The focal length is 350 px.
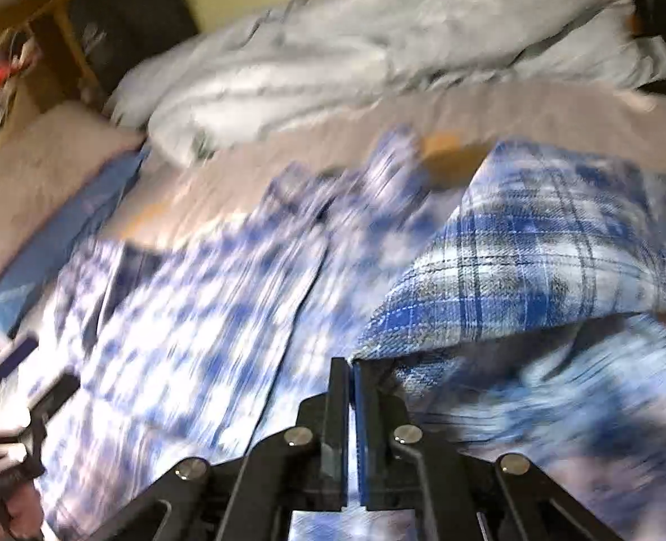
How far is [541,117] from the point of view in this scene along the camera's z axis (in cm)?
33.7

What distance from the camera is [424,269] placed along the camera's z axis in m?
0.123

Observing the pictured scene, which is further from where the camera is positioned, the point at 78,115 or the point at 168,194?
the point at 78,115

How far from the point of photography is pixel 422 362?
0.120 metres

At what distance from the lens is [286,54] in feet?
1.846

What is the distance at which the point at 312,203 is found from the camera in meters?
0.359

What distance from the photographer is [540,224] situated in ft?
0.377

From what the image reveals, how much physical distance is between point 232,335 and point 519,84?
53.1 centimetres

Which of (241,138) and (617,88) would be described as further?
(241,138)

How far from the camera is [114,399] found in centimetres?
26.8

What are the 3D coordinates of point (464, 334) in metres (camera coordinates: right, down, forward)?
(0.042, 0.021, 0.104)

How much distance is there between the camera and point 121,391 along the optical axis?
0.277 metres

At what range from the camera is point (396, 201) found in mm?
294

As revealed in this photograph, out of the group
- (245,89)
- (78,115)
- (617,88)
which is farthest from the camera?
(78,115)

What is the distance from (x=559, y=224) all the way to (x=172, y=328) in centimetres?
32.6

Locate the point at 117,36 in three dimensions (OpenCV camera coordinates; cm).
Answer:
(-77.9, -83.4, 83.7)

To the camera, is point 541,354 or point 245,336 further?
point 245,336

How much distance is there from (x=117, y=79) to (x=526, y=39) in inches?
51.51

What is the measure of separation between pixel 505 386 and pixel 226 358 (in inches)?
7.90

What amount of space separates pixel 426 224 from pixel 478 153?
0.134 m

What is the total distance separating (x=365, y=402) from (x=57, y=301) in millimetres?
622

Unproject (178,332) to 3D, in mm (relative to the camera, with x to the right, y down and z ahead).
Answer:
(-148, 58, 303)

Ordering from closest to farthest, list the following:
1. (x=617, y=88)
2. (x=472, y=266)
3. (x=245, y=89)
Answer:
(x=472, y=266) → (x=617, y=88) → (x=245, y=89)
